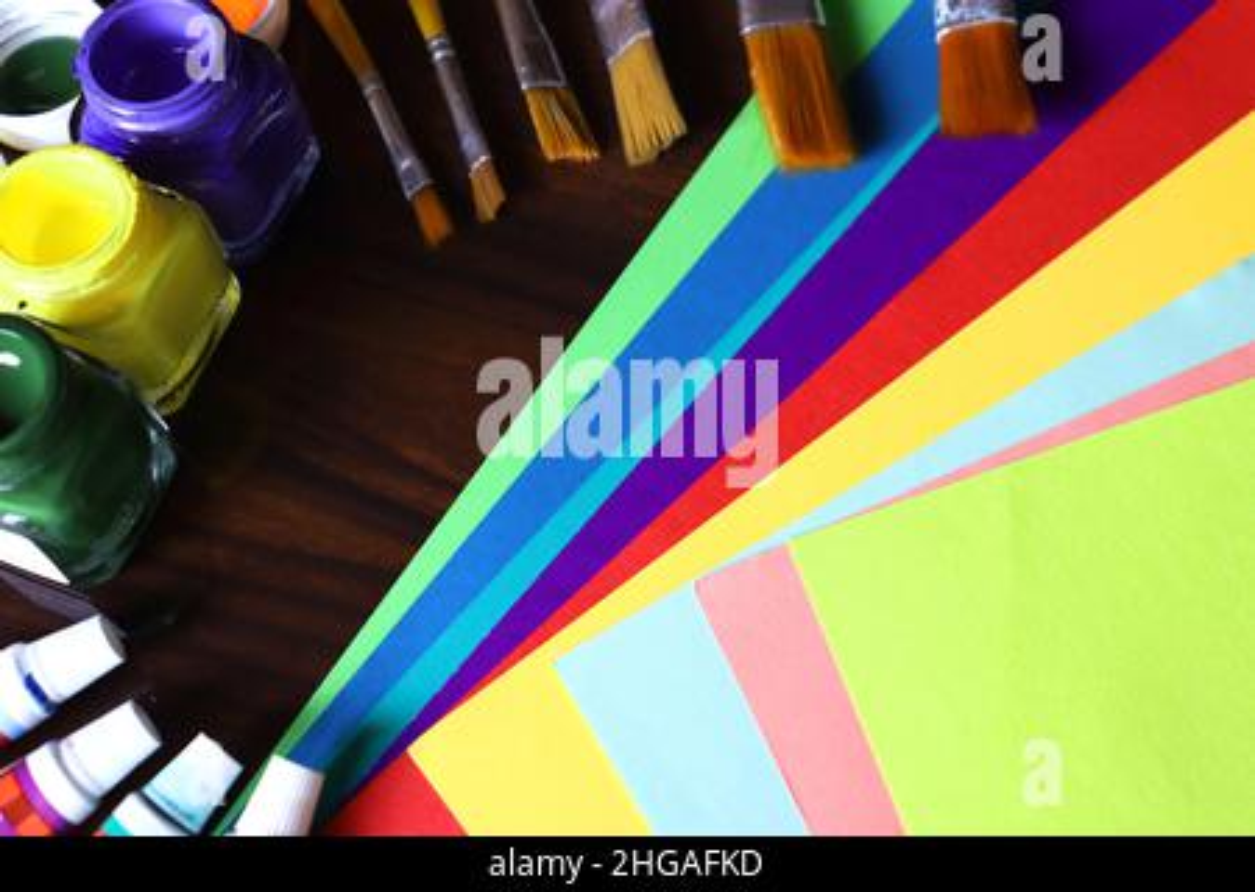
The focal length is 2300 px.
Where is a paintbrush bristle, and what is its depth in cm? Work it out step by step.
Location: (799, 98)
Edge pixels: (776, 29), (824, 168)
Size in pixels = √((824 - 776)² + (168 - 29)²) = 147 px
Physical size ≈ 2.6 cm
Depth = focal length · physical size / size in pixels = 2300 · 2.6 / 147 = 40.7 cm
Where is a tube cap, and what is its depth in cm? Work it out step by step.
Location: (73, 656)
Edge pixels: (34, 678), (121, 636)
Size in pixels = √((121 - 34)² + (678 - 636)²) = 97 px
Physical size ≈ 1.6 cm
Depth = focal length · physical size / size in pixels = 2300 · 1.6 / 97 = 37.9 cm
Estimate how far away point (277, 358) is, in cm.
40.3
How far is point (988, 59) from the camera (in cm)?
39.9
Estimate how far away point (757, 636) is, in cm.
38.8
